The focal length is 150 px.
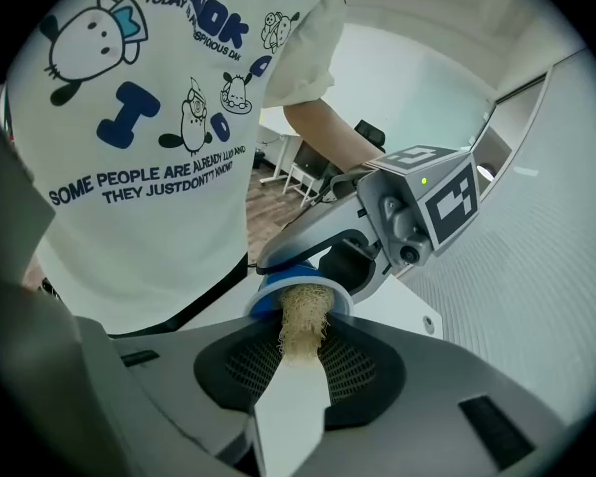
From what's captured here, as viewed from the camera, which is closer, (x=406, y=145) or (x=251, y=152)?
(x=251, y=152)

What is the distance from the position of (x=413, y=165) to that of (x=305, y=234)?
0.288 feet

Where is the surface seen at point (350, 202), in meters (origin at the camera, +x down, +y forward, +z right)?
(-0.026, 0.103, 0.038)

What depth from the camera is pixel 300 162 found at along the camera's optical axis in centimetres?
166.5

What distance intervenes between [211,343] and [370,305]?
1.253 ft

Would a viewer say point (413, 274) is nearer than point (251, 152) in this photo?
No

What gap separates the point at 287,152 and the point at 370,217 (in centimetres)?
207.6

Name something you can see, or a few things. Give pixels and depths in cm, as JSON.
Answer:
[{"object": "scrubber", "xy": [305, 316], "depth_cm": 8.9}]

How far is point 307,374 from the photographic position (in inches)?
7.97

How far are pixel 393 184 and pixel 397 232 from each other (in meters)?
0.037

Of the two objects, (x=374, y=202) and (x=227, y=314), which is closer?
(x=374, y=202)

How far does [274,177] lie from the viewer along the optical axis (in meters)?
1.895

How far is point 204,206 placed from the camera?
0.138 meters

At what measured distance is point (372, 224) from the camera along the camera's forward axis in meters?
0.111

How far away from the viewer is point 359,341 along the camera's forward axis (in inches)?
2.39

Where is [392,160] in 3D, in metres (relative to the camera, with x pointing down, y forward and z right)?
(-0.062, 0.098, 0.074)

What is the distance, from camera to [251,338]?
0.067 m

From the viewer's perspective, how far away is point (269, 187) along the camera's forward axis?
1824mm
